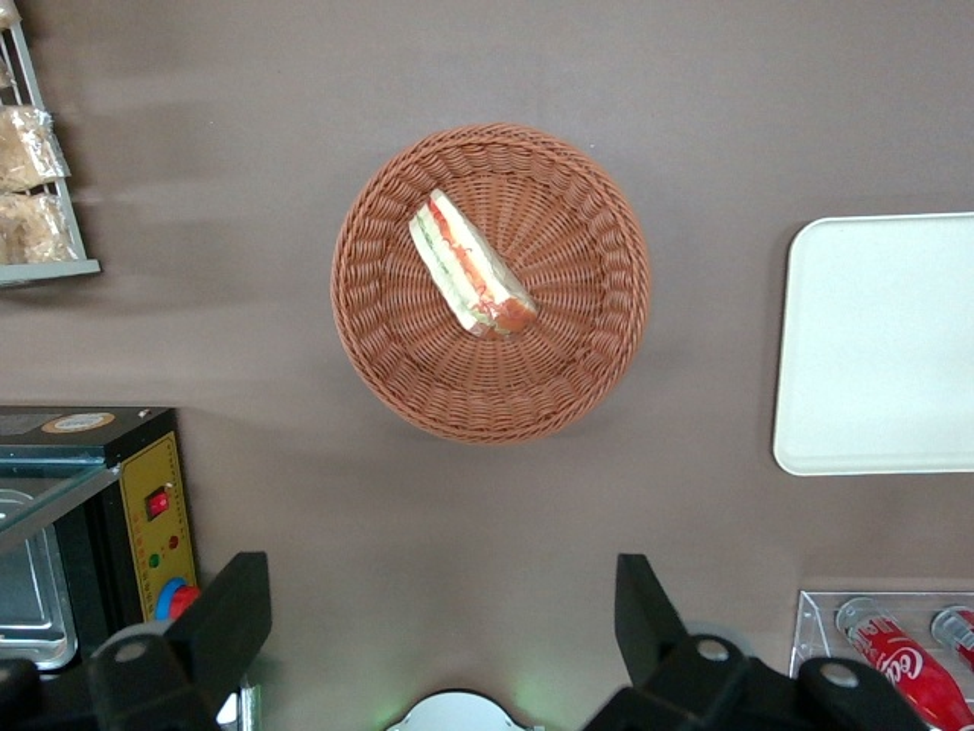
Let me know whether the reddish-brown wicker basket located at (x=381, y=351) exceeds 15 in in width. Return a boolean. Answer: false
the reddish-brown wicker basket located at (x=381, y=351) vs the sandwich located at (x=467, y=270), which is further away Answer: the reddish-brown wicker basket
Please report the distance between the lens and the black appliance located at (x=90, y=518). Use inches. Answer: approximately 20.7 in
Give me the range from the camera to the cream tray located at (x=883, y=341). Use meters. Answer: approximately 0.592 m
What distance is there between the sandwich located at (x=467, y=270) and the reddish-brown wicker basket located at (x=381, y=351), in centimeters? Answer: approximately 14.8 cm
